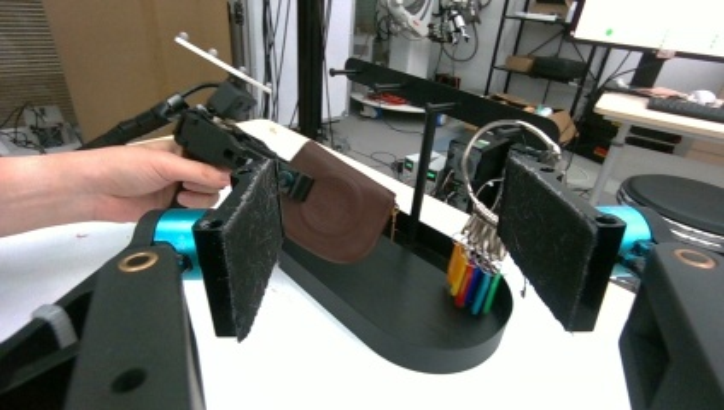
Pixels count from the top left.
**How distant is the thin black post located at (422, 175) from the surface at (332, 115)? Answer in meters. Reply in plain English.**
roughly 2.3 m

**The surface at (332, 115) is less than 1 m from camera, true? (Y/N)**
N.

**Tell me the distance between the camera and the thin black post located at (422, 175). Answer in meters. Reply in plain English.**
I'd estimate 0.4 m.

**how far away is the surface at (180, 134) from the camera in this shot
Answer in meters. Reply in plain English.**
The depth is 0.3 m.

**Work out how far the surface at (678, 180) is from the camera's viewpoint. Answer in meters. Reply in plain English.**
I'd estimate 1.0 m.

**Of the two, the surface at (379, 156) and the surface at (683, 163), which one is farther back? Reply in plain English.**
The surface at (379, 156).

**Camera-wise, the surface at (545, 371) or the surface at (526, 17), which is closer? Reply in plain English.**
I'd say the surface at (545, 371).

